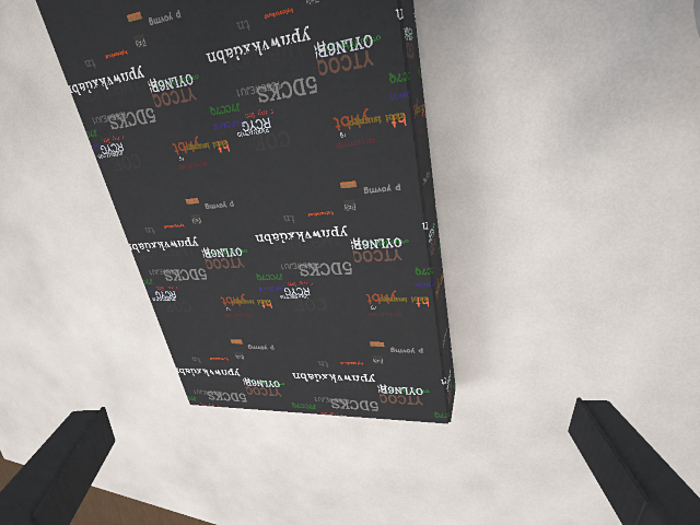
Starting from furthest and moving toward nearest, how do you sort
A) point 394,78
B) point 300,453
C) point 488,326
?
point 300,453, point 488,326, point 394,78

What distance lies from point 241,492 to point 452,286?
0.651 feet

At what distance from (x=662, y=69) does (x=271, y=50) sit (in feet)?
0.387

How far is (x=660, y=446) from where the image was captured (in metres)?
0.188

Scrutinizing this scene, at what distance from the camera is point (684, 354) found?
17.0 centimetres

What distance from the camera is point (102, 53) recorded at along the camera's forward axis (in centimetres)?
16.3

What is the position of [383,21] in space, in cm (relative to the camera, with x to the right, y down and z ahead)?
(1.0, -6.9, 13.2)

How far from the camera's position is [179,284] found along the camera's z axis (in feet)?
0.647

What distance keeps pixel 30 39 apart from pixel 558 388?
26.6 cm

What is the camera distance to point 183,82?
0.158m

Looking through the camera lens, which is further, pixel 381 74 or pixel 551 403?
pixel 551 403

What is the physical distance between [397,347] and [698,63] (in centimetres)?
13.0

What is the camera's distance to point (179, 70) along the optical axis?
0.157 meters

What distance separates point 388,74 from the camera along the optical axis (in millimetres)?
138

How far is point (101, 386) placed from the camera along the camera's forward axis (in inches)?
11.09

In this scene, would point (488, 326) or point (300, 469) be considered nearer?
point (488, 326)

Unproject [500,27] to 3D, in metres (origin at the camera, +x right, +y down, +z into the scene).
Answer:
(0.047, -0.073, 0.144)
